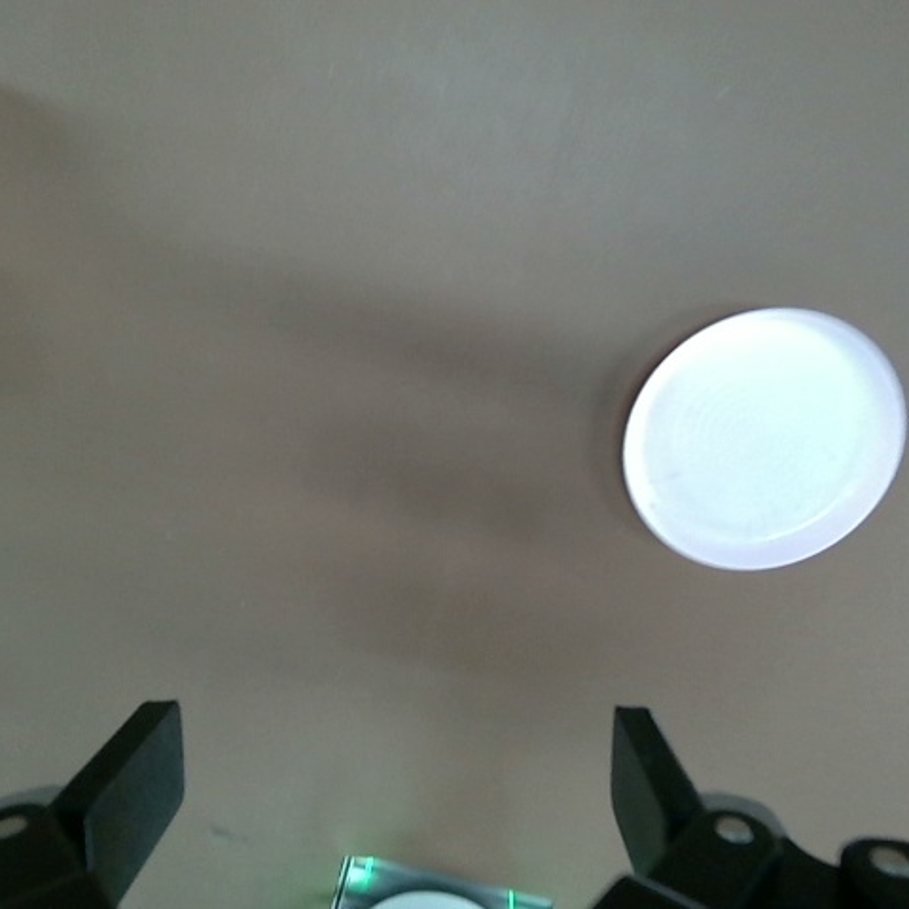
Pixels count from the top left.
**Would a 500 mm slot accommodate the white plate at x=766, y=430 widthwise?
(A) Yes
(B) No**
(A)

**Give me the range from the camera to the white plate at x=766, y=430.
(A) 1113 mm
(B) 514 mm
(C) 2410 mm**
(B)

